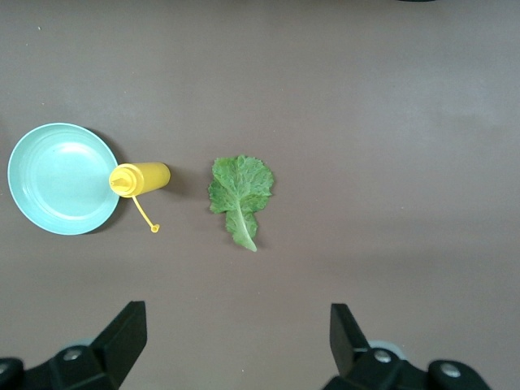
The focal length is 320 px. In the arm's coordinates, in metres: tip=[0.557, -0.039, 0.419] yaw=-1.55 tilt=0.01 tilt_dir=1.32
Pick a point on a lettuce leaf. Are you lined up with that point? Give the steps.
Lettuce leaf: at (239, 190)
Where the gripper would land: (255, 203)
Error right in the image ≈ -0.028 m
Error up in the image ≈ 0.026 m
Image right, in the arm's axes = (cos(yaw), sin(yaw)) = (cos(-1.55), sin(-1.55)) = (0.021, -1.000)
Image up, in the arm's axes = (-sin(yaw), cos(yaw)) = (1.000, 0.021)
Move = error right · image right + error up · image up = -0.028 · (0.021, -1.000) + 0.026 · (1.000, 0.021) = (0.025, 0.029) m
Goal = tip + move = (0.557, -0.039) + (0.025, 0.029) = (0.582, -0.010) m
Distance to move = √(0.025² + 0.029²) = 0.038 m
Lined up (within 0.02 m)? 0.038 ≥ 0.02, so no
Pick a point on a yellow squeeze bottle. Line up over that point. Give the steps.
Yellow squeeze bottle: at (131, 180)
Where the gripper would land: (255, 203)
Error right in the image ≈ -0.165 m
Error up in the image ≈ 0.052 m
Image right, in the arm's axes = (cos(yaw), sin(yaw)) = (cos(-1.55), sin(-1.55)) = (0.021, -1.000)
Image up, in the arm's axes = (-sin(yaw), cos(yaw)) = (1.000, 0.021)
Move = error right · image right + error up · image up = -0.165 · (0.021, -1.000) + 0.052 · (1.000, 0.021) = (0.049, 0.166) m
Goal = tip + move = (0.557, -0.039) + (0.049, 0.166) = (0.606, 0.127) m
Distance to move = √(0.049² + 0.166²) = 0.173 m
Lined up before the move (within 0.02 m)? 0.173 ≥ 0.02, so no
